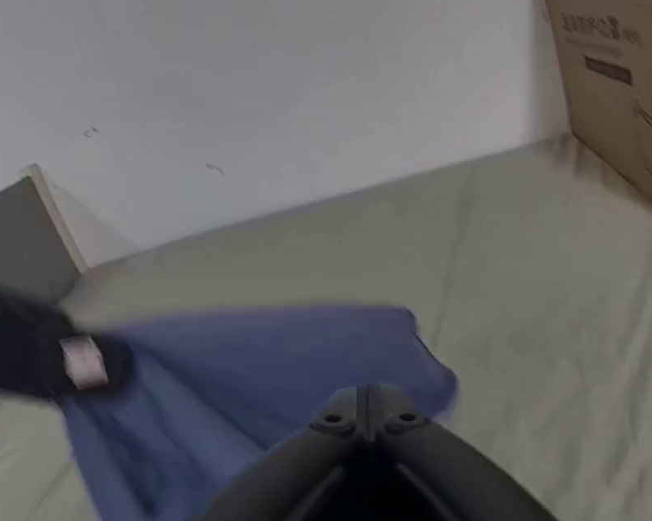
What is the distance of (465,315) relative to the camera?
600 mm

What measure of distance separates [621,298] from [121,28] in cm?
125.1

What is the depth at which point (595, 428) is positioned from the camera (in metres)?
0.378

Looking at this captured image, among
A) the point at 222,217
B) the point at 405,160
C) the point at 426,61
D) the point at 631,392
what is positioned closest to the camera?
the point at 631,392

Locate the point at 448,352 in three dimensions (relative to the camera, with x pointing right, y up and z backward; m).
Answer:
(0.148, -0.115, -0.551)

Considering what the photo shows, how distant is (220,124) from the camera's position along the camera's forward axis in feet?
3.763

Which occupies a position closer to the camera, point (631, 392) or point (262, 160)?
point (631, 392)

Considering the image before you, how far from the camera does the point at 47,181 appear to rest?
1305 millimetres

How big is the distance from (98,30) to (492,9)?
3.353ft

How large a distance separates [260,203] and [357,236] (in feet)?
1.349

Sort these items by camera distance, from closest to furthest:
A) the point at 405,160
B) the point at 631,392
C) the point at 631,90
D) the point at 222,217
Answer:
the point at 631,392, the point at 631,90, the point at 405,160, the point at 222,217

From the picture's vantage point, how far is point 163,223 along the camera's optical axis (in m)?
1.316

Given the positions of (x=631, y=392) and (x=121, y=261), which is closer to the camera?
(x=631, y=392)

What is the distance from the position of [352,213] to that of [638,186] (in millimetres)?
604

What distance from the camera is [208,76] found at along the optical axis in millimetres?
1089

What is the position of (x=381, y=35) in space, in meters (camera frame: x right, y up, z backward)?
(0.126, 0.523, -0.990)

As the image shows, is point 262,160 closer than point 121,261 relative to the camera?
Yes

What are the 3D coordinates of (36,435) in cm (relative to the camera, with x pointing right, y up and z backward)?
(-48.9, -30.8, -66.4)

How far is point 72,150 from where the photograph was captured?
1.238 m

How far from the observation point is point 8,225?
112.4 cm

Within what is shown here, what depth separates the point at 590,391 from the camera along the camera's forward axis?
41.6 centimetres

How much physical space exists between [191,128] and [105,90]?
0.283 meters

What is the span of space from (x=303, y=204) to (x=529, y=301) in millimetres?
754
